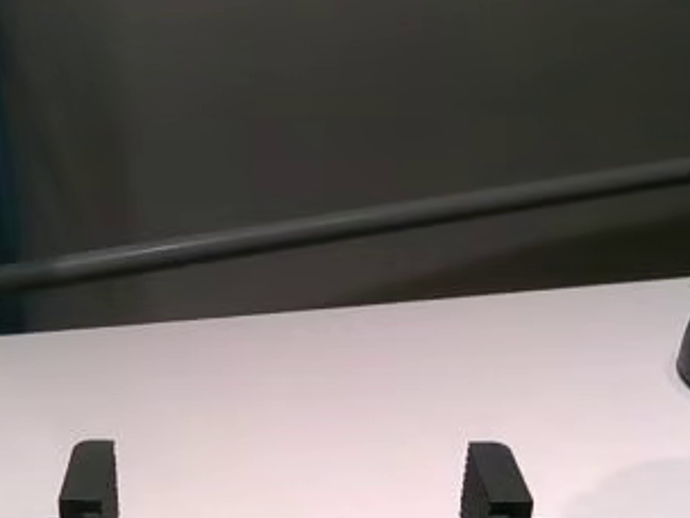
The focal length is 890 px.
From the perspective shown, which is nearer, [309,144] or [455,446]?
[455,446]

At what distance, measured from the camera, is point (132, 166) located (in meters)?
0.891

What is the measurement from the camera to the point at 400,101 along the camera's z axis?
0.949 meters

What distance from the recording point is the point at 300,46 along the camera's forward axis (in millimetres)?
896

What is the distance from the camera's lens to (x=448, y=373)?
0.441 metres

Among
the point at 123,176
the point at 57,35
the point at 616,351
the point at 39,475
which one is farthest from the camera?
the point at 123,176

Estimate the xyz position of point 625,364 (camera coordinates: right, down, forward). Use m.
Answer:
(0.133, 0.050, 0.445)

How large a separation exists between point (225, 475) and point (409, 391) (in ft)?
0.337

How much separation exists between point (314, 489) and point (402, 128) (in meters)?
0.653

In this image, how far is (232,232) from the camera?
2.680 ft

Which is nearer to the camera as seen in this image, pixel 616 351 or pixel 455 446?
pixel 455 446

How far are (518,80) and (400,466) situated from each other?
0.692m

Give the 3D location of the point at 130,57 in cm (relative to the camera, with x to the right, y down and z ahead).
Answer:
(-21.1, -19.7, 85.1)

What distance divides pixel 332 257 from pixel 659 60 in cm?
42.4

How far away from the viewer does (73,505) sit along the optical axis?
0.149 m

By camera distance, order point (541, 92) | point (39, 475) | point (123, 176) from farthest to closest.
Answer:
point (541, 92) → point (123, 176) → point (39, 475)

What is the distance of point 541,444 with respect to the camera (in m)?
0.384

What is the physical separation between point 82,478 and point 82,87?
75.3 cm

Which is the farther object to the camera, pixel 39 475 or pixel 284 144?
pixel 284 144

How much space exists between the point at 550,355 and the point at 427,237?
0.592 m

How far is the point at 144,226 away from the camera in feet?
3.013

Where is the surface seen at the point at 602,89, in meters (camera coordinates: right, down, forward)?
(0.282, -0.188, 1.015)

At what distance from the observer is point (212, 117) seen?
0.895m
